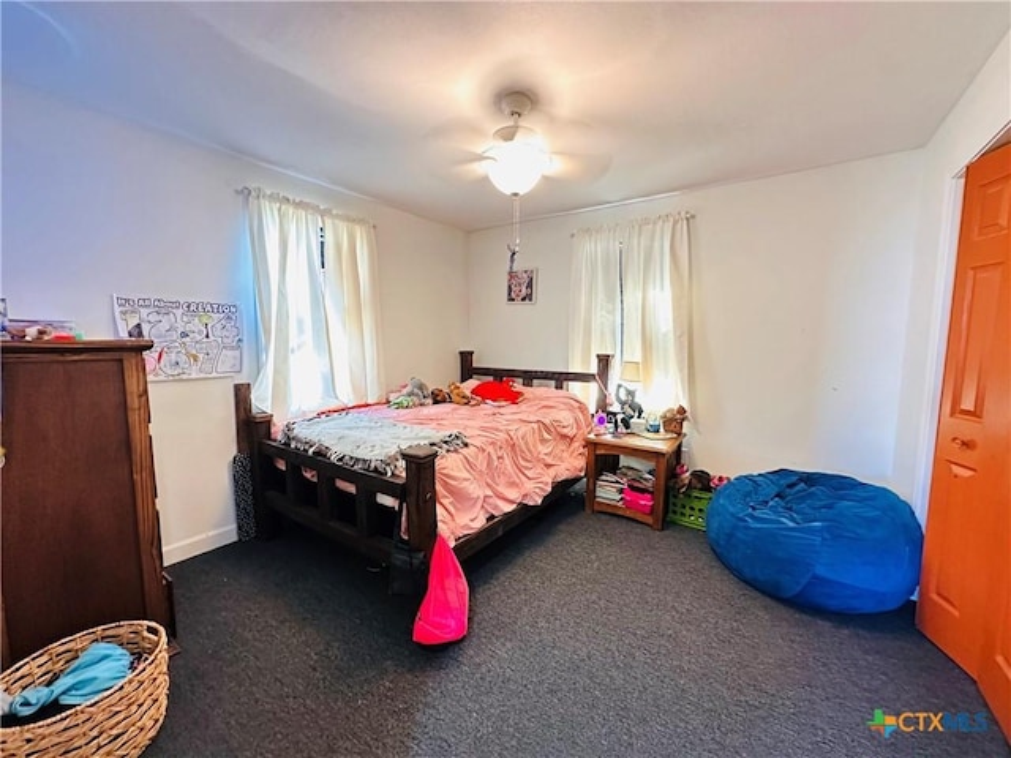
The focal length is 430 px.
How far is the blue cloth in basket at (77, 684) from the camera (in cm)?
134.5
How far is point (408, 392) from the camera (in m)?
3.570
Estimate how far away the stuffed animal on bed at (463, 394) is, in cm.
356.9
